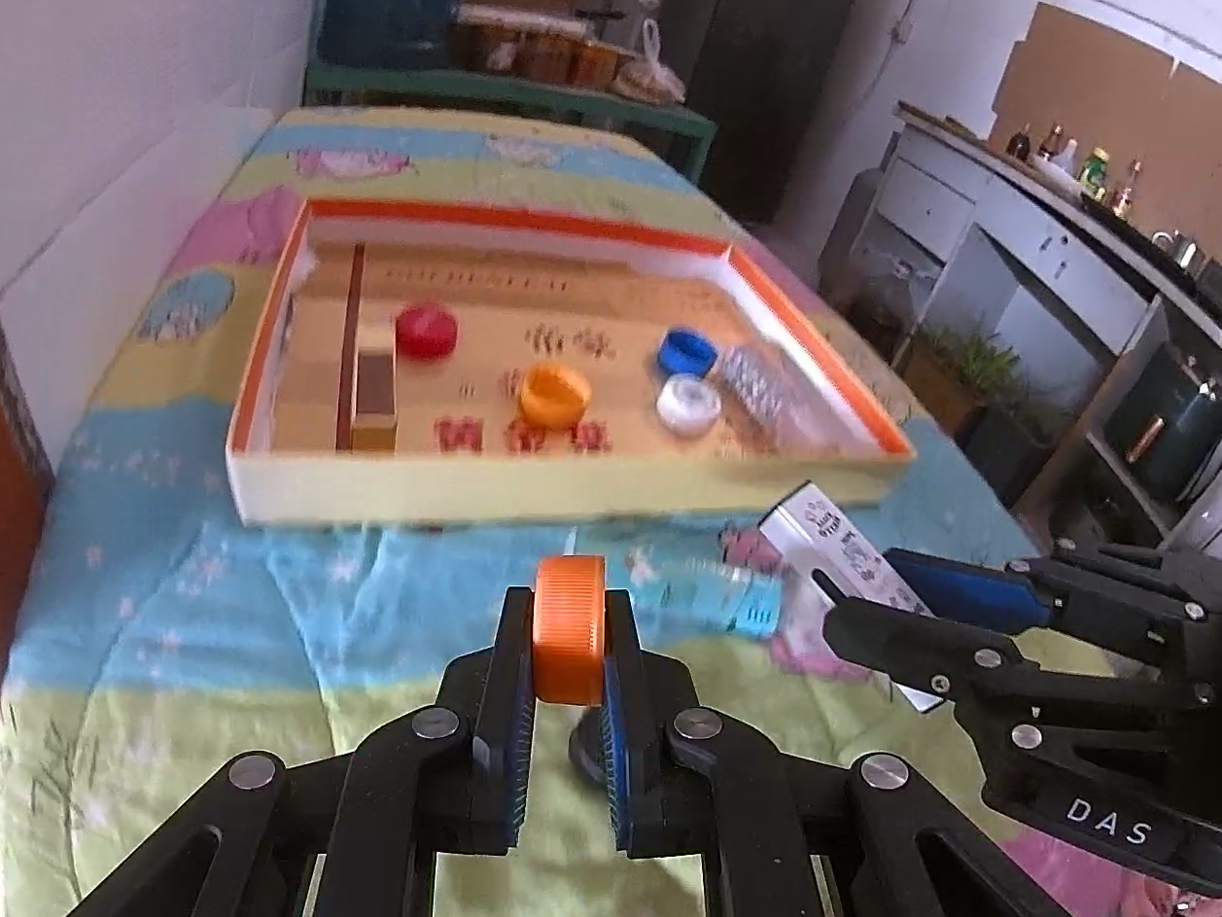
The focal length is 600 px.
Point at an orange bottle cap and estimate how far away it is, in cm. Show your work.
Location: (570, 628)
Endpoints: (532, 630), (604, 632)
Span in the image = √((604 − 532)² + (632 − 630)²) = 72 px
Physical span ≈ 1.3 cm
Distance = focal length × physical span ÷ span in the image = 600 × 1.3 ÷ 72 = 10.8 cm
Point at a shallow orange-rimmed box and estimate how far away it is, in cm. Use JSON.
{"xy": [487, 490], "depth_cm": 20.3}
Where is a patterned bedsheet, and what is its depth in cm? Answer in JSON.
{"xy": [215, 660], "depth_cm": 14.9}
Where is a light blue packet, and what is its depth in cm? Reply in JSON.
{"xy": [706, 597], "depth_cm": 20.3}
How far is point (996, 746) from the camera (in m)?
0.089
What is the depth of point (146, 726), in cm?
12.6
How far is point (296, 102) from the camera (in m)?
0.778
